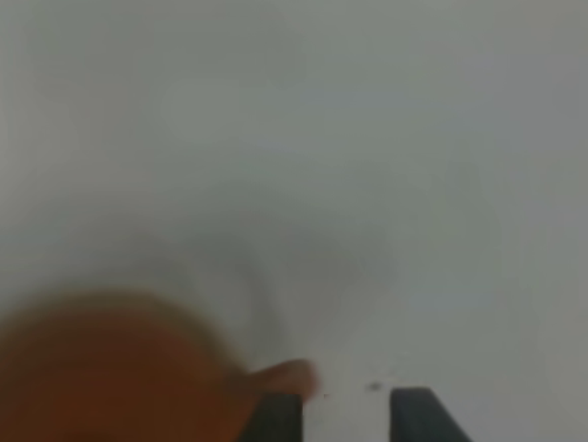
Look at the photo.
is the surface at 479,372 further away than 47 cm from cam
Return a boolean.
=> false
